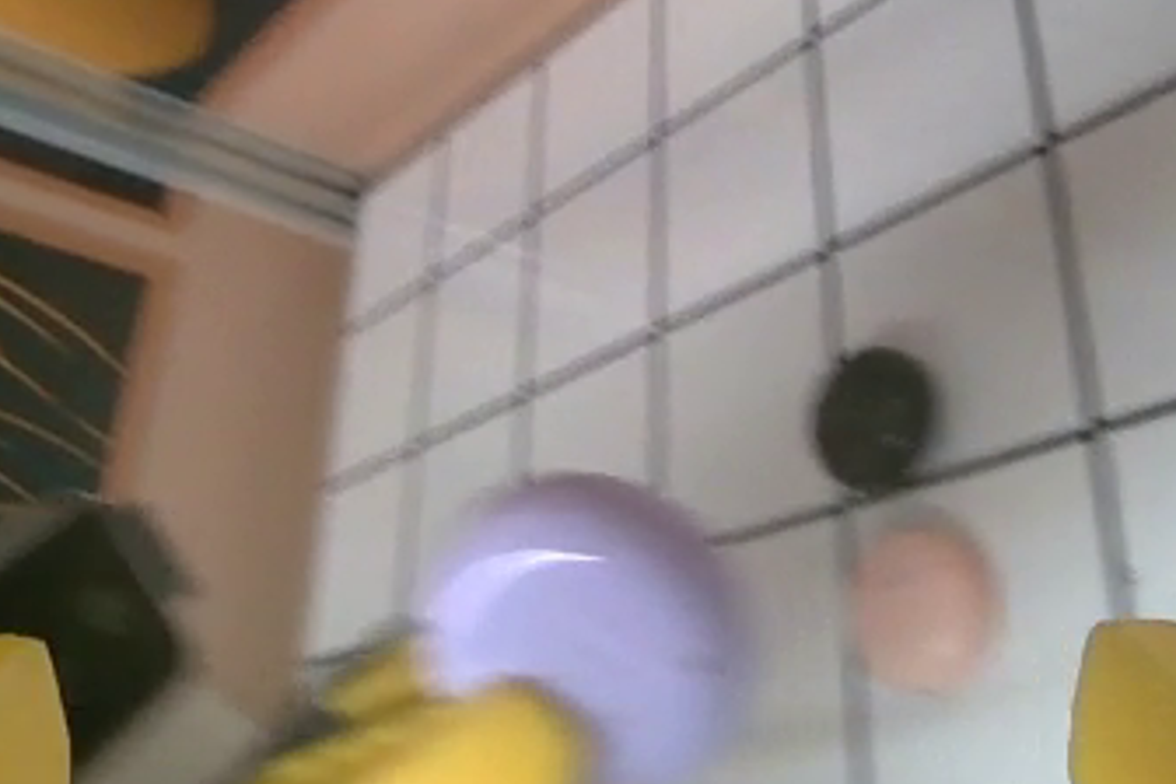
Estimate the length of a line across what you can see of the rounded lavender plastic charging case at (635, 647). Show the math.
Physical size ~ 4.6 cm
Edge pixels: (455, 537), (739, 711)
Size in the image = sqrt((739 - 455)**2 + (711 - 537)**2) = 333 px
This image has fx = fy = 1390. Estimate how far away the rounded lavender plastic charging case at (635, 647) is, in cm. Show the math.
Depth = focal length * physical size / size in the image = 1390 * 4.6 / 333 = 19.2 cm
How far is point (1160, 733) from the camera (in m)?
0.08
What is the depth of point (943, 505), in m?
0.44
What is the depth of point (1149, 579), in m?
0.38
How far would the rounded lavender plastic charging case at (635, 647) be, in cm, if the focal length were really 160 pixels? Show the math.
Depth = focal length * physical size / size in the image = 160 * 4.6 / 333 = 2.2 cm
